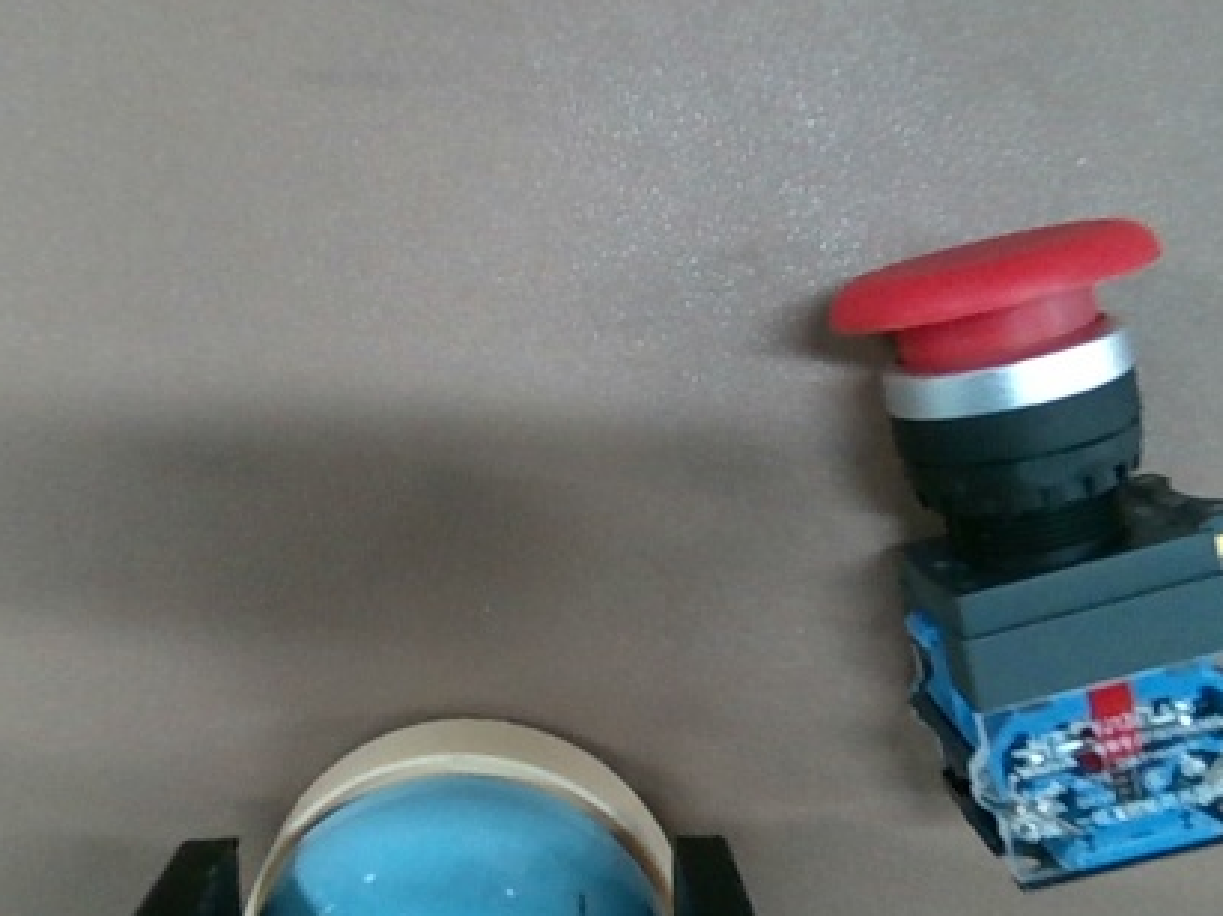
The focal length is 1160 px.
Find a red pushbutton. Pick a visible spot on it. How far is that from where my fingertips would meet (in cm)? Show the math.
Where the fingertips would meet: at (452, 890), depth ≈ 16.4 cm
Red pushbutton: at (1003, 299), depth ≈ 13.0 cm
Ahead = object depth - fingertip depth = 13.0 - 16.4 = -3.4 cm
Right of the fingertips ≈ 6.4 cm
Down from the fingertips ≈ -7.9 cm
Distance = √(ahead² + right² + down²) = √((-3.4)² + 6.4² + (-7.9)²) = 10.7 cm
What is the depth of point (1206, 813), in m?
0.139
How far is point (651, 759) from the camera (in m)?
0.171
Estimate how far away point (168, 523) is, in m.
0.171
